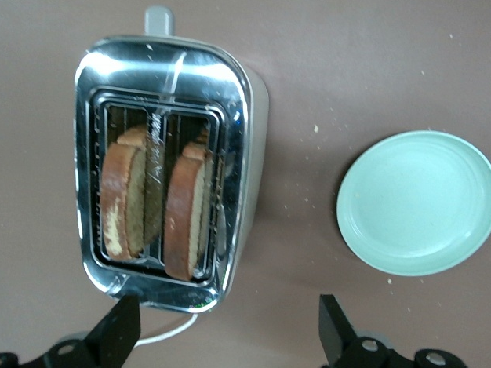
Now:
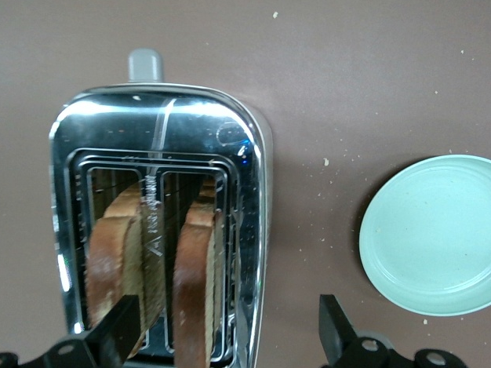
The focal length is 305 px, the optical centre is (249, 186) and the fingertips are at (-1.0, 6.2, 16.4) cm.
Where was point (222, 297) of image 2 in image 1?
[207, 223]
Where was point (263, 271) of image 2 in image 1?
[242, 207]
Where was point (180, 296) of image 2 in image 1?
[172, 208]
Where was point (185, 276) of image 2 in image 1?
[177, 193]
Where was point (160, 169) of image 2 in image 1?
[165, 110]
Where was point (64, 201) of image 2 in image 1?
[84, 130]
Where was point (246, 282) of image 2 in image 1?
[228, 210]
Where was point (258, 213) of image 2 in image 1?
[242, 154]
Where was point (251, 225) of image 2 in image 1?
[235, 164]
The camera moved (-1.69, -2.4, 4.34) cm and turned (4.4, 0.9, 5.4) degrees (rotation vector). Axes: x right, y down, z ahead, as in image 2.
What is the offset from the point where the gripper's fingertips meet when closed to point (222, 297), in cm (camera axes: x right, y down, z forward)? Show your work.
Same point in image 1: (207, 223)
Lens distortion: small
With the camera's turn undone = (207, 223) rotated by (-4.4, -0.9, -5.4) degrees = (206, 251)
Disparity in y = 251 - 297 = -46 px
Pixels from centre = 251 - 186 = 65 px
Depth = (focal length * move down - pixels from centre * move ahead) / disparity = (305 * (-2.4) - 65 * 4.34) / (-46) = (-732 - 282.1) / (-46) = -1014.1 / (-46) = 22.0 cm
Right of the camera = (x - centre x) * depth / focal length = (222 - 249) * 22.0 / 305 = -1.9 cm
Down from the camera = (y - centre y) * depth / focal length = (297 - 186) * 22.0 / 305 = 8.0 cm
Offset = (right, down, depth) - fingertips = (-1.9, 8.0, 22.0) - (-1.0, 6.2, 16.4) = (-0.9, 1.8, 5.6) cm
Between the fingers? no
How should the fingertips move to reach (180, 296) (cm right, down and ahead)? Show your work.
Same point in image 1: (172, 208)
Lens distortion: small
With the camera's turn undone = (172, 208) rotated by (-4.4, -0.9, -5.4) degrees = (170, 239)
Disparity in y = 239 - 296 = -57 px
Pixels from centre = 239 - 186 = 53 px
Depth = (focal length * move down - pixels from centre * move ahead) / disparity = (305 * (-2.4) - 53 * 4.34) / (-57) = (-732 - 230.02) / (-57) = -962.02 / (-57) = 16.9 cm
Right of the camera = (x - centre x) * depth / focal length = (180 - 249) * 16.9 / 305 = -3.8 cm
Down from the camera = (y - centre y) * depth / focal length = (296 - 186) * 16.9 / 305 = 6.1 cm
Offset = (right, down, depth) - fingertips = (-3.8, 6.1, 16.9) - (-1.0, 6.2, 16.4) = (-2.8, -0.1, 0.5) cm
Between the fingers? maybe
